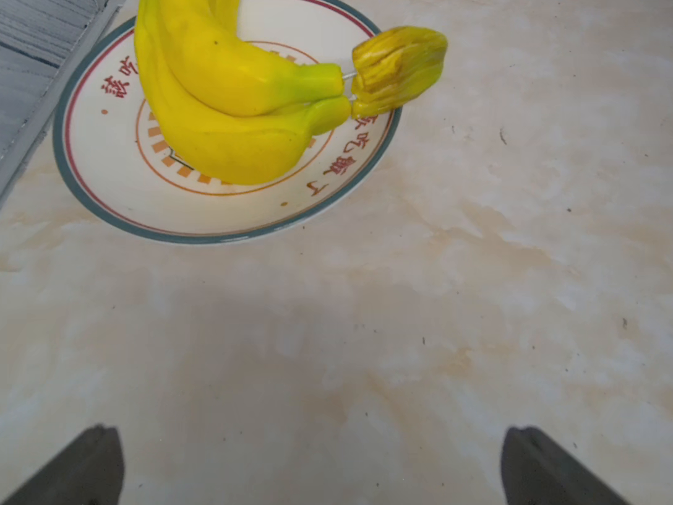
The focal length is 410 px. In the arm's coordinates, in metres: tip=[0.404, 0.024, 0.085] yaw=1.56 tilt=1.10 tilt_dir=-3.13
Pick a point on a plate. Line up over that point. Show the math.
Plate: at (125, 174)
Going straight down, the gripper lands at: (306, 470)
Error right in the image ≈ -0.093 m
Error up in the image ≈ 0.123 m
Image right, in the arm's axes = (cos(yaw), sin(yaw)) = (cos(1.56), sin(1.56)) = (0.011, 1.000)
Image up, in the arm's axes = (-sin(yaw), cos(yaw)) = (-1.000, 0.011)
Move = error right * image right + error up * image up = -0.093 * (0.011, 1.000) + 0.123 * (-1.000, 0.011) = (-0.124, -0.092) m
Goal = tip + move = (0.404, 0.024) + (-0.124, -0.092) = (0.280, -0.068) m
Distance to move = sqrt((-0.124)^2 + (-0.092)^2) = 0.154 m
Lined up already (within 0.02 m)? 0.154 >= 0.02, so no
